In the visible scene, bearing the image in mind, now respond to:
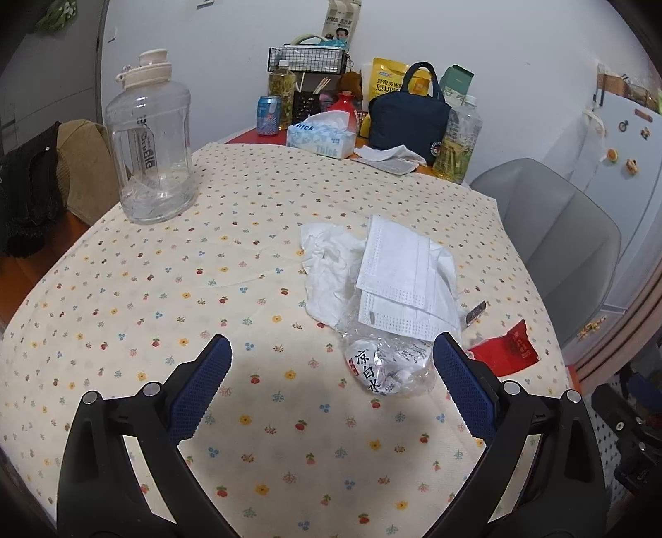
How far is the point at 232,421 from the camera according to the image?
0.136 meters

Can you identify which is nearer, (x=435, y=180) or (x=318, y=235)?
(x=318, y=235)

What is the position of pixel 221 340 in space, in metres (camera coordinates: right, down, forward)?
(-0.048, 0.033, 0.101)

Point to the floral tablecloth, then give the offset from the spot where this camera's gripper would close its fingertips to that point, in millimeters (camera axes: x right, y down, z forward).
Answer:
[248,257], offset (-85, -43, 125)

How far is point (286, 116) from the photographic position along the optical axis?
68.2cm

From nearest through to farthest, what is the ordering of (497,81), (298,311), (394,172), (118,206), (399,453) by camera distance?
(399,453)
(298,311)
(118,206)
(394,172)
(497,81)

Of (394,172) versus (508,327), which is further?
(394,172)

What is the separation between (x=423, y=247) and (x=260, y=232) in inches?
7.21

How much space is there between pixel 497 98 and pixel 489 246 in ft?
2.680

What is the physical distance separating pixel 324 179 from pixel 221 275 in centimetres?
26.9

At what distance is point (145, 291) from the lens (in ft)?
0.646

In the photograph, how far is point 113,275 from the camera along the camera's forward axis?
20.1 cm

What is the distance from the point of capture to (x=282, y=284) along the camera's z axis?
235mm

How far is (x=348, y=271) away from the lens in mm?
231

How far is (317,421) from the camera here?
5.78 inches

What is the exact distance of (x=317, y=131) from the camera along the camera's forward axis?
49.4cm

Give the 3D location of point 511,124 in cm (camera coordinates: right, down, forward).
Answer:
(74.9, -57.9, 73.4)

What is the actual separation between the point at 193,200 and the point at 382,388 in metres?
0.339
